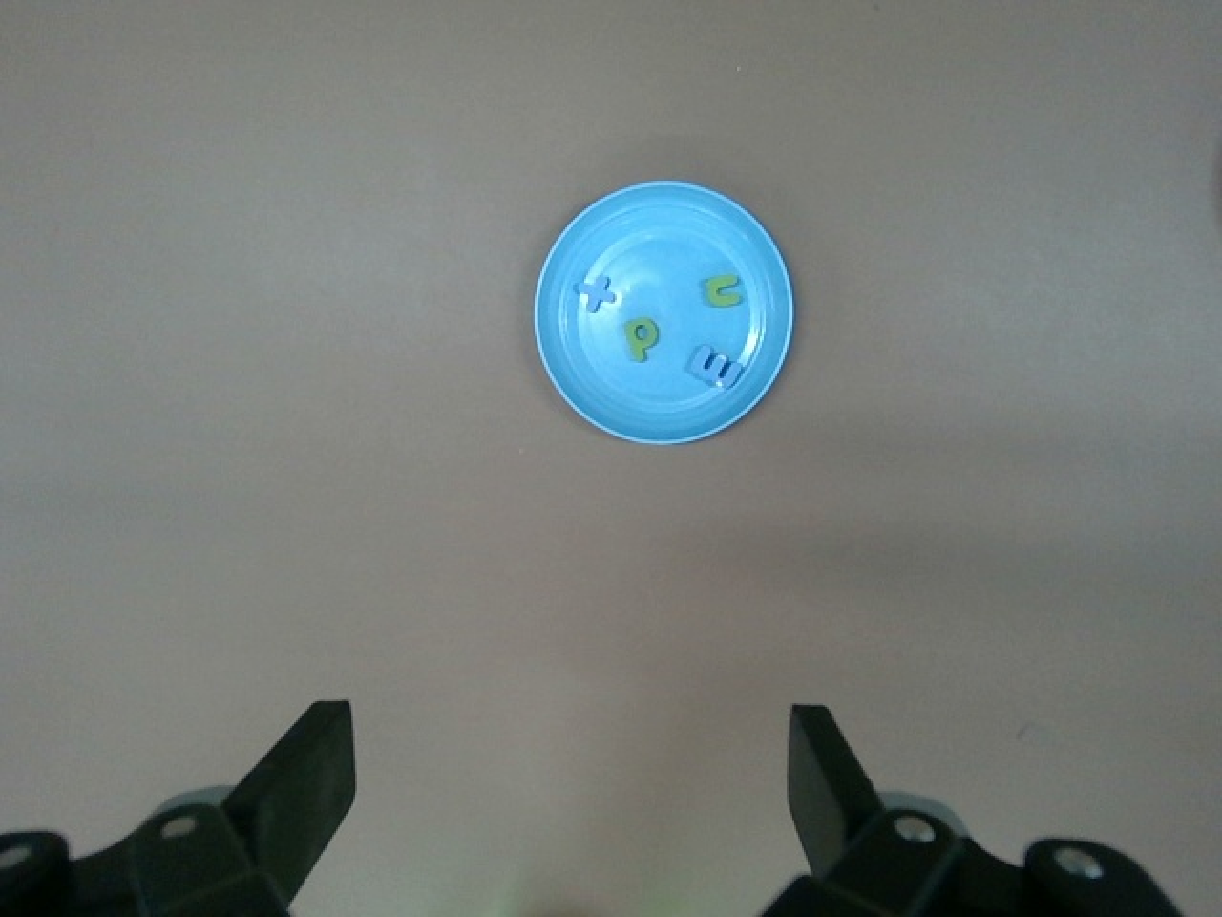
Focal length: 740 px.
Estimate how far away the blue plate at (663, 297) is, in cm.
56.4
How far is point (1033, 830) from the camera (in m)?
0.657
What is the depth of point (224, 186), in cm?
59.2
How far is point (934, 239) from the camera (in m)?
0.576
